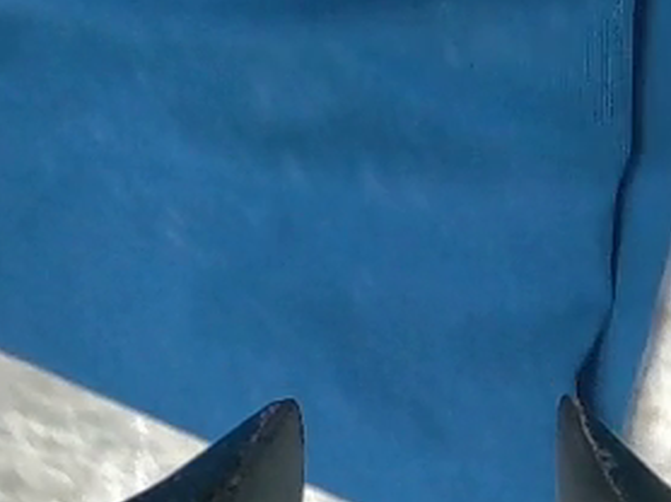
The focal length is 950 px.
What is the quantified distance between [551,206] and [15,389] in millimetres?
247

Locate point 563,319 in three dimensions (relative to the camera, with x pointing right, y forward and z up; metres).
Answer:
(0.048, 0.194, -0.014)

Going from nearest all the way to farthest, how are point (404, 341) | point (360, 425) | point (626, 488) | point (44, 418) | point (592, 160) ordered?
point (626, 488)
point (592, 160)
point (404, 341)
point (360, 425)
point (44, 418)

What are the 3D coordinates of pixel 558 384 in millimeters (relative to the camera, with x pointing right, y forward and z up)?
(49, 202, -29)

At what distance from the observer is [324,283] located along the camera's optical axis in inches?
8.62

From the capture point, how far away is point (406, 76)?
184 mm

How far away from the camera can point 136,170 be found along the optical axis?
0.758 feet

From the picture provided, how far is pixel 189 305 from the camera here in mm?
246

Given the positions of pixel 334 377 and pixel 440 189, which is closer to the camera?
pixel 440 189

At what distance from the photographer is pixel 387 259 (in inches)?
8.16

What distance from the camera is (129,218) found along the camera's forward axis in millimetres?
241

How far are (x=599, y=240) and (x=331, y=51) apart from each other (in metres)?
0.064

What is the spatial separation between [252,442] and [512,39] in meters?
0.088

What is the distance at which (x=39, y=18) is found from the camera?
0.218 meters

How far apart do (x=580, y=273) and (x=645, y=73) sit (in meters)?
0.045

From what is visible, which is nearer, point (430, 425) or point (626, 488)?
point (626, 488)

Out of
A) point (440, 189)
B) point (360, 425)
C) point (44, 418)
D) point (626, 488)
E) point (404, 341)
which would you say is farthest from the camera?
point (44, 418)

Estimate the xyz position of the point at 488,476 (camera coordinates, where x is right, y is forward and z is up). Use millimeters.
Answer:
(37, 223, -54)

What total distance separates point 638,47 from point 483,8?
2.8 cm

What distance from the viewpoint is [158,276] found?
24.7cm

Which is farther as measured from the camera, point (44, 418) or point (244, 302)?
point (44, 418)

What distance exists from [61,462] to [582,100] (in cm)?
27.9

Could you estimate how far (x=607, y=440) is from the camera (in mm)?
118
